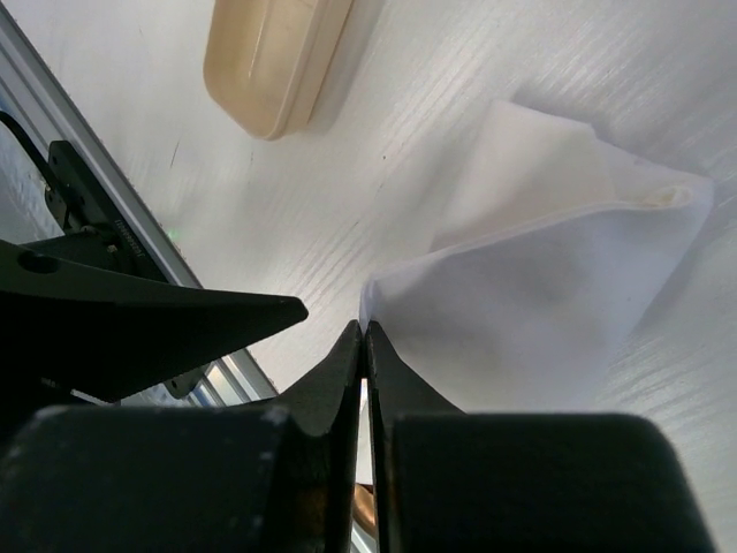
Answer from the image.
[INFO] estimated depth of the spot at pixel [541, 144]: 134 millimetres
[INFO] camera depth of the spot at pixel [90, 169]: 316 millimetres
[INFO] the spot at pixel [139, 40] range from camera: 241 millimetres
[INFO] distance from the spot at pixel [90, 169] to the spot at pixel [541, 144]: 311 millimetres
